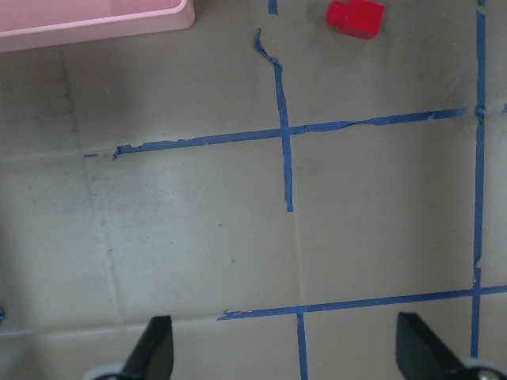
Q1. How far off are the gripper fingertips from the red block? A rough figure will do.
A1. ~14 inches

